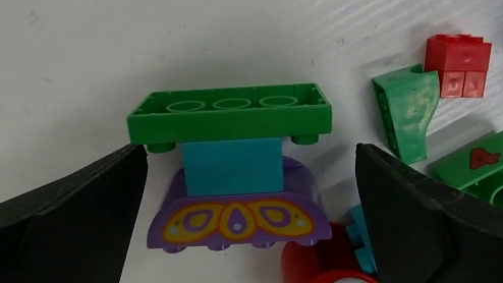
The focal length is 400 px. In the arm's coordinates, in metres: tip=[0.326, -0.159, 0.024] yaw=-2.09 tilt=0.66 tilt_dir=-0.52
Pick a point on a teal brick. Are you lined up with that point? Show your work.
Teal brick: pixel (231, 166)
Spot straight below the gripper: (248, 152)
Offset right in the image: about -0.004 m
Offset up in the image: about 0.005 m (as if seen from straight overhead; perspective puts the point's pixel below the landing spot)
Image right, in the arm's axes = (cos(yaw), sin(yaw)) = (cos(-2.09), sin(-2.09)) = (-0.496, -0.868)
Image up, in the arm's axes = (-sin(yaw), cos(yaw)) = (0.868, -0.496)
Move = offset right * image right + offset up * image up = -0.004 * (-0.496, -0.868) + 0.005 * (0.868, -0.496) = (0.006, 0.001) m
New position = tip + move = (0.326, -0.159) + (0.006, 0.001) = (0.332, -0.158) m
Length of the move = sqrt(0.006^2 + 0.001^2) = 0.006 m
Lined up (within 0.02 m)? 0.006 < 0.02, so yes
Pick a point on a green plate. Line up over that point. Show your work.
Green plate: pixel (228, 113)
Spot straight below the gripper: (248, 152)
Offset right in the image: about -0.004 m
Offset up in the image: about 0.022 m
Image right, in the arm's axes = (cos(yaw), sin(yaw)) = (cos(-2.09), sin(-2.09)) = (-0.496, -0.868)
Image up, in the arm's axes = (-sin(yaw), cos(yaw)) = (0.868, -0.496)
Move = offset right * image right + offset up * image up = -0.004 * (-0.496, -0.868) + 0.022 * (0.868, -0.496) = (0.021, -0.007) m
New position = tip + move = (0.326, -0.159) + (0.021, -0.007) = (0.347, -0.166) m
Length of the move = sqrt(0.021^2 + (-0.007)^2) = 0.022 m
Lined up before moving (within 0.02 m)? 0.022 >= 0.02, so no
